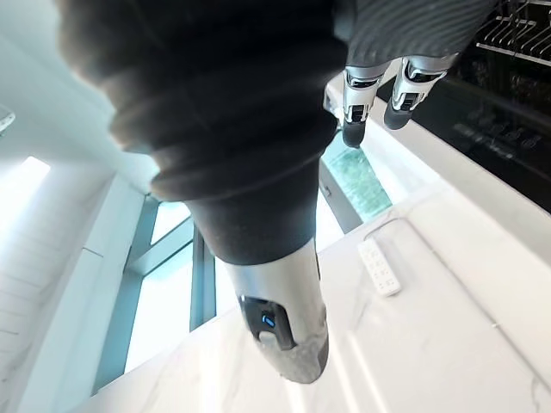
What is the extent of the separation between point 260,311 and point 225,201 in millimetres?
37

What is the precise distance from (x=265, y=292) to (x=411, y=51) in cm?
9.1

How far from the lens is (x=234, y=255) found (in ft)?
0.238

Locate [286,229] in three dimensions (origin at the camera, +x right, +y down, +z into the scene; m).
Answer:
(0.005, 0.003, 0.069)

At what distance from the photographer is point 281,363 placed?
87 millimetres

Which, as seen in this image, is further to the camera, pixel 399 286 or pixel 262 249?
pixel 399 286

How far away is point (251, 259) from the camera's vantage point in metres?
0.072

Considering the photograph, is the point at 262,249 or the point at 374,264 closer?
the point at 262,249

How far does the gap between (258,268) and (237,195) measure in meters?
0.023

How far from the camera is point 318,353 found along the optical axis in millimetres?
89

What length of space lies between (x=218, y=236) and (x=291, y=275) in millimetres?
24

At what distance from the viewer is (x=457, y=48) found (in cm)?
9.0

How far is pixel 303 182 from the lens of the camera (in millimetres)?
65

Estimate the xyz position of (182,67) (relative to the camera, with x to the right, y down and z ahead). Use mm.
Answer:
(-16, -29, 50)

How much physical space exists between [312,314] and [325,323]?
0.012 metres

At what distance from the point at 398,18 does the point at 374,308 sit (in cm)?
71.4

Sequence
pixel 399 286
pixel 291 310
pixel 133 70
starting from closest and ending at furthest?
pixel 133 70 → pixel 291 310 → pixel 399 286

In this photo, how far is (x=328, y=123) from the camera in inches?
2.49

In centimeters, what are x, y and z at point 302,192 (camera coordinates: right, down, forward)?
(0.9, -0.6, 6.6)

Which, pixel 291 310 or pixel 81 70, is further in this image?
pixel 291 310

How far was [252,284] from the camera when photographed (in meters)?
0.076

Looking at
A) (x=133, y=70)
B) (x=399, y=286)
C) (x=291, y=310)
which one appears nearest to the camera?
(x=133, y=70)

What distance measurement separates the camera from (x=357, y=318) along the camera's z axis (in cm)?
69.6
